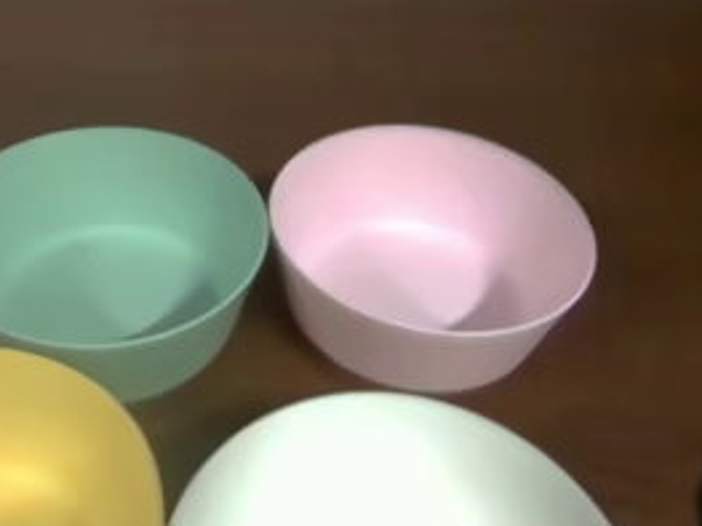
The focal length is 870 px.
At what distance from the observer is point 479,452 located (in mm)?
261

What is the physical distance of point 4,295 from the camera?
329 millimetres

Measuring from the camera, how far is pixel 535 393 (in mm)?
334

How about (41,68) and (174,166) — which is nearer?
(174,166)

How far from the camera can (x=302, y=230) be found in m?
0.364

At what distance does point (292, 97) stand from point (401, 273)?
5.65 inches

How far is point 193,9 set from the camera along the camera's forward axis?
0.530 meters

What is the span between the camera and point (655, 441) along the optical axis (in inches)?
12.81

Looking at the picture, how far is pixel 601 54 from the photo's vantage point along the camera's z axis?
54.3cm

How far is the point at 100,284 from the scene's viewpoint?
34.4 centimetres

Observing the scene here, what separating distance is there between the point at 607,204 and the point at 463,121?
0.284 feet

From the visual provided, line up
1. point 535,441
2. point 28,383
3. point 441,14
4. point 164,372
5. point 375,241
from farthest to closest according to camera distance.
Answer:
point 441,14
point 375,241
point 535,441
point 164,372
point 28,383

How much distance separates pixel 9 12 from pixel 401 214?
0.292 metres

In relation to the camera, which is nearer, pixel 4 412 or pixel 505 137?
pixel 4 412

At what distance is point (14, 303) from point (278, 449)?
0.451 ft

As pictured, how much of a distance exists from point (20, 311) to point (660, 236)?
0.283 meters

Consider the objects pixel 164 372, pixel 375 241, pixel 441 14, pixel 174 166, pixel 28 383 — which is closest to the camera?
pixel 28 383

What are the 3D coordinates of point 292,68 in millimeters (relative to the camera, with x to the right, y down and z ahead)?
(-34, -112, 488)

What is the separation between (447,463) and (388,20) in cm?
35.3

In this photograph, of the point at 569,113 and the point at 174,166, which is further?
the point at 569,113

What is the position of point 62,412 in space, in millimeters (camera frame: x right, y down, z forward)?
(-86, 44, 252)

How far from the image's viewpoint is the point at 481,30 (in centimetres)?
55.1

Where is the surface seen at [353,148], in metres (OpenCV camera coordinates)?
(0.000, -0.049, 0.368)
